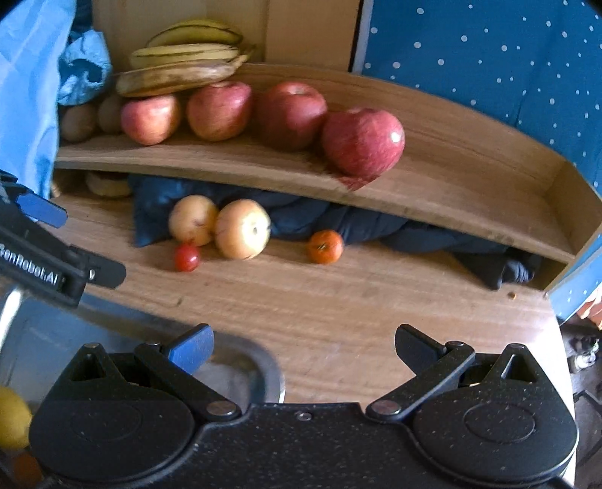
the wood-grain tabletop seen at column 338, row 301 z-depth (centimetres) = 23.6
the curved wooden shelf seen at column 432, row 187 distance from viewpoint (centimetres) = 24.0
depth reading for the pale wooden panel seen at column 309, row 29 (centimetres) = 21.5
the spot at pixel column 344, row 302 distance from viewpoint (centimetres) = 23.6
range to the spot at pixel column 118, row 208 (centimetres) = 28.2
